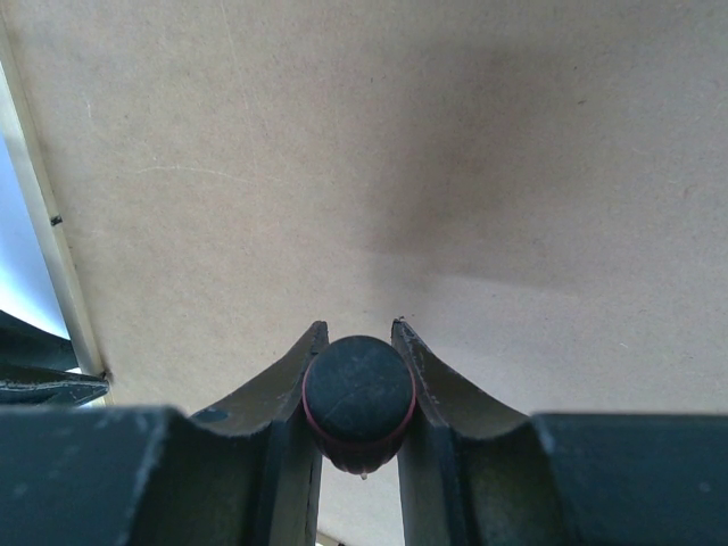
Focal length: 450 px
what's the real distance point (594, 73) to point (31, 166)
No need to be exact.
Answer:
25 centimeters.
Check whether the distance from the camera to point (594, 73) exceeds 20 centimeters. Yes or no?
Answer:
No.
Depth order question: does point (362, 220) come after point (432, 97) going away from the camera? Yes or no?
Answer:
Yes.
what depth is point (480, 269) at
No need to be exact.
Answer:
16 centimeters.
